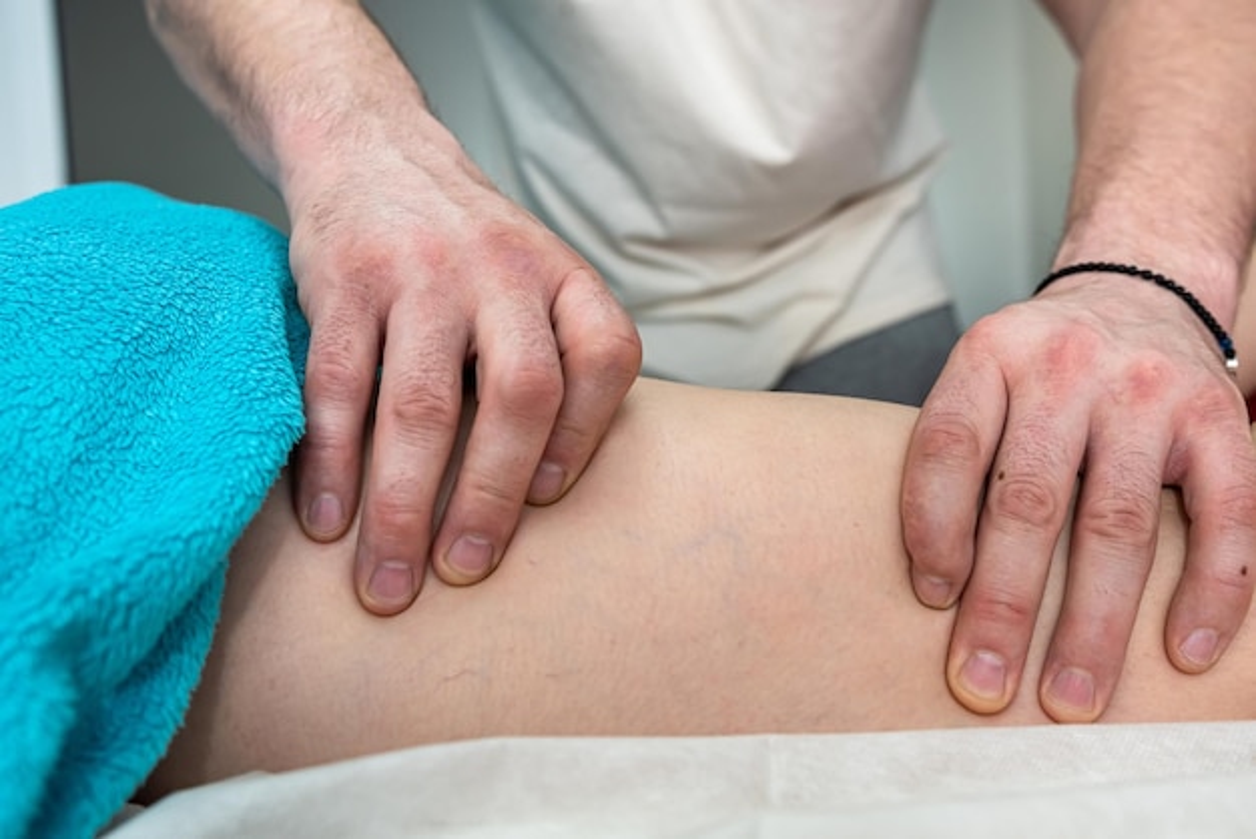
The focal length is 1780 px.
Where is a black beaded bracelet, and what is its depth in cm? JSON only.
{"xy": [1162, 284], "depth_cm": 60.4}
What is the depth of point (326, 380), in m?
0.503
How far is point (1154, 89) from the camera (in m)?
0.710
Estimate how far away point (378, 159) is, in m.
0.575
